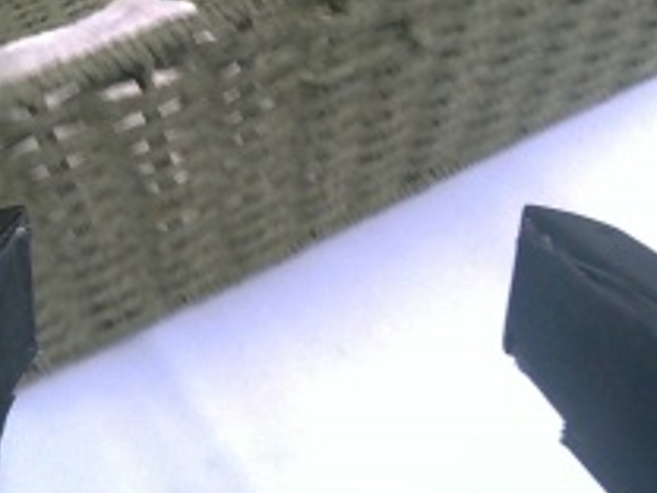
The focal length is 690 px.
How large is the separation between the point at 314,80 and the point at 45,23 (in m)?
0.205

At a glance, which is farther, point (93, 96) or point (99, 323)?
point (99, 323)

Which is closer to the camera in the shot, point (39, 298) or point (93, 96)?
point (93, 96)

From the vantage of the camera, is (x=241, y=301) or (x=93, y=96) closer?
(x=93, y=96)

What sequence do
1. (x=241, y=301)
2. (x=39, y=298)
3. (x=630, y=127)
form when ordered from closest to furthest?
(x=39, y=298) → (x=241, y=301) → (x=630, y=127)

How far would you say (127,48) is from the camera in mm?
149

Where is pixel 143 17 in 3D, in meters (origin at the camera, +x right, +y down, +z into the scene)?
(-0.081, -0.101, 0.289)

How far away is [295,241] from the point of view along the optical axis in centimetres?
25.3

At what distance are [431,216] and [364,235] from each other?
28mm

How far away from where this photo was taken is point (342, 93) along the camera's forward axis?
20.4 centimetres

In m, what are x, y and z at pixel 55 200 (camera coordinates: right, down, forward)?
(-0.070, -0.012, 0.167)

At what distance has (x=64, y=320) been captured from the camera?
0.208m

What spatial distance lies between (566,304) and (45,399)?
185mm

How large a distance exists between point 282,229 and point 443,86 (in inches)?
2.81

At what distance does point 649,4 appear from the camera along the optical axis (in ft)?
0.889

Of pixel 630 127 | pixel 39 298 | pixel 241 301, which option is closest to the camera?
pixel 39 298

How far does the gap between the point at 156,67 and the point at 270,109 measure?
0.043 metres

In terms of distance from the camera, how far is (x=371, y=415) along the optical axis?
9.02 inches

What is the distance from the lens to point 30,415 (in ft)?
0.715

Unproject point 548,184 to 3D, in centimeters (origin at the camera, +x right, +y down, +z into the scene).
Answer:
(8.5, -2.5, 28.9)

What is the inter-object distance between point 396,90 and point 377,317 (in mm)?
80

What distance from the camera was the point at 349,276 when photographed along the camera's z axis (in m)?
0.258

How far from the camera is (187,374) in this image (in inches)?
9.09
